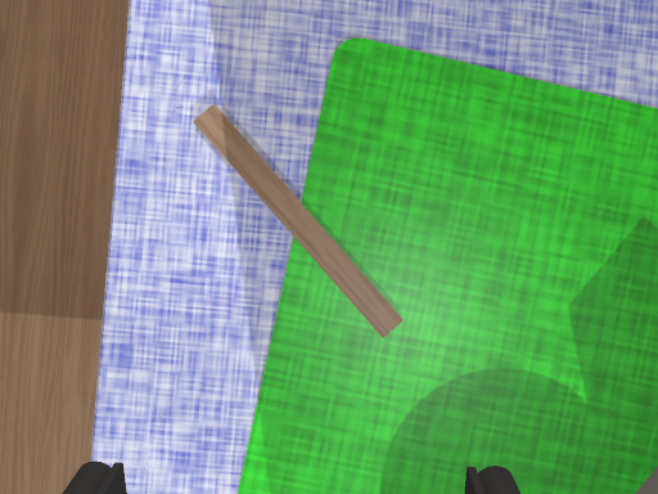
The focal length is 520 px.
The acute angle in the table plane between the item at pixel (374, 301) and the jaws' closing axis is 48°.
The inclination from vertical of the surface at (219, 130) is 90°.
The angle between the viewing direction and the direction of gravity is 3°.
